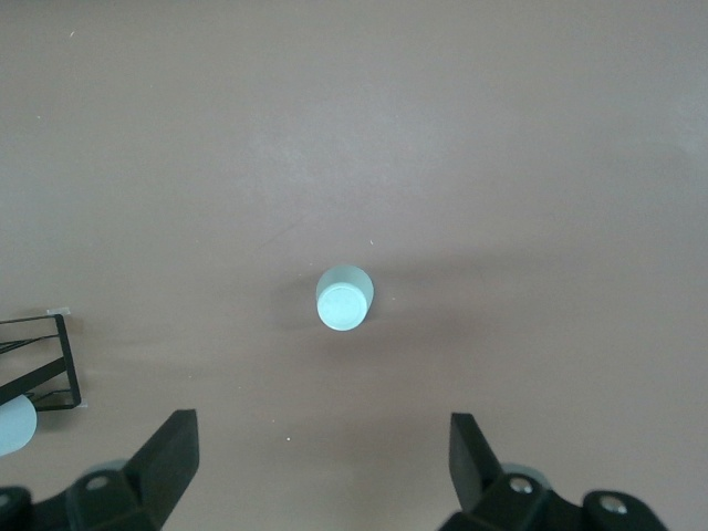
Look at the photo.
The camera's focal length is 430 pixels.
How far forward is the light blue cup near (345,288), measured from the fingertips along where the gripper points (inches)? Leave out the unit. 12.5
